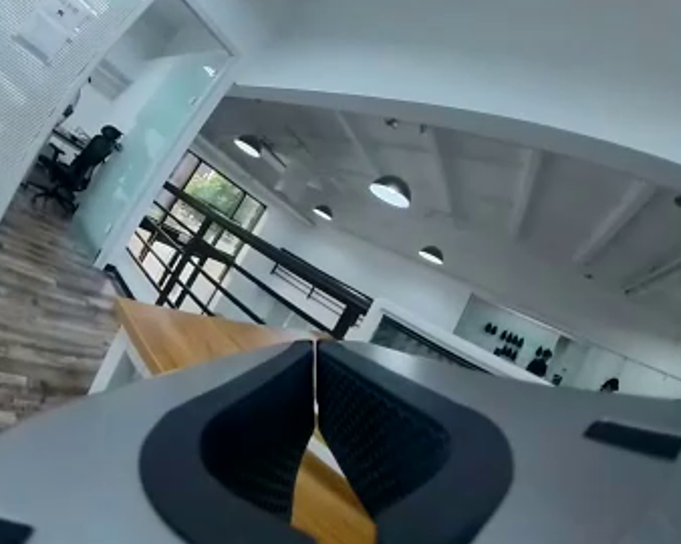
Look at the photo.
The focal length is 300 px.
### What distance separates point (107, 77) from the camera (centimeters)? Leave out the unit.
305.7

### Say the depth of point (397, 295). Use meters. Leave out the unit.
6.772

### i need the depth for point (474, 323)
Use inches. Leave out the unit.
258.8

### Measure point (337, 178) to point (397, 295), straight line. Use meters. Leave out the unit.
2.962

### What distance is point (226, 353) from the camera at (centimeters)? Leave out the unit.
64.8

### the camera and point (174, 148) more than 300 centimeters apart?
No.

